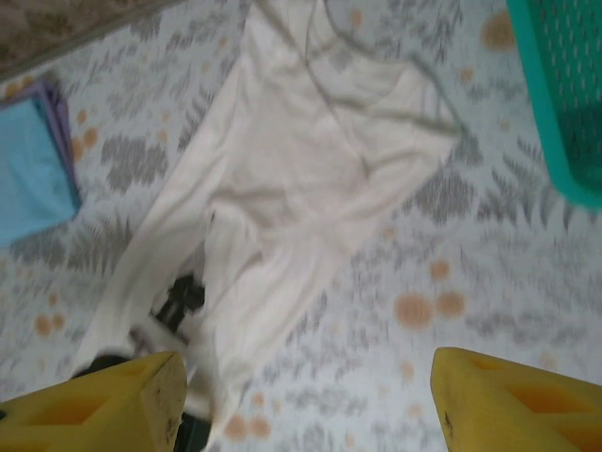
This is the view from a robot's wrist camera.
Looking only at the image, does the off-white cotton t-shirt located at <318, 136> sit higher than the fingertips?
Yes.
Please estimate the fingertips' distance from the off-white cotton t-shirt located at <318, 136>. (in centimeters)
37.2 centimeters.
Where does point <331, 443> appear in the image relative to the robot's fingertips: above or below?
Below.
